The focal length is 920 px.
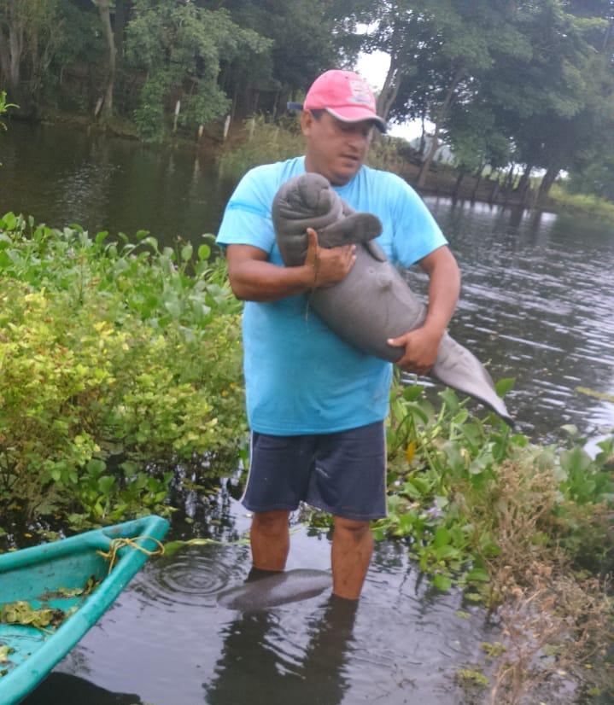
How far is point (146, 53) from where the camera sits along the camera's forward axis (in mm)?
34875

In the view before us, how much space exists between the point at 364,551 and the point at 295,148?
1083 inches

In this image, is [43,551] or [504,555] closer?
[43,551]

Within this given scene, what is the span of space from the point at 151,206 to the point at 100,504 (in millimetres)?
15738

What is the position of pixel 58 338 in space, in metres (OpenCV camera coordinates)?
(-1.14, -0.06, 4.24)

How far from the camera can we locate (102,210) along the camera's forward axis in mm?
17719

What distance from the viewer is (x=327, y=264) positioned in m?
3.00

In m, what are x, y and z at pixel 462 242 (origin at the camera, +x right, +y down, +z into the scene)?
(4.19, -2.96, 24.83)

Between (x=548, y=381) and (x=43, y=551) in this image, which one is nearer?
(x=43, y=551)

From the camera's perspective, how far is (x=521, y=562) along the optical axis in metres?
3.91

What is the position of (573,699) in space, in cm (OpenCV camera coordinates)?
(96, 125, 331)

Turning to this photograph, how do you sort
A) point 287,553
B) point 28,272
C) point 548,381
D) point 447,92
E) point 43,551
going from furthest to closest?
1. point 447,92
2. point 548,381
3. point 28,272
4. point 287,553
5. point 43,551

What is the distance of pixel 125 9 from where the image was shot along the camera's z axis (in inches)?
1597

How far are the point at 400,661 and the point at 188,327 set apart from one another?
2723 mm

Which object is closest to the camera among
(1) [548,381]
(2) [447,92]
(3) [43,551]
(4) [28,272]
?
(3) [43,551]

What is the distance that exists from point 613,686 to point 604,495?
1.21 meters

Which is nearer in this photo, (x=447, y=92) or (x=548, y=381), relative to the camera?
(x=548, y=381)

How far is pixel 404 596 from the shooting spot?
405 centimetres

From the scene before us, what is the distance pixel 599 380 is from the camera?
1053 centimetres

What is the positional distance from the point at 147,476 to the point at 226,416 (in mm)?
494

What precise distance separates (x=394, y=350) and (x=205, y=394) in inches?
59.7

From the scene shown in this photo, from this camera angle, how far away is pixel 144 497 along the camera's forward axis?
4.45m

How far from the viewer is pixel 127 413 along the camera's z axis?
4.31 metres
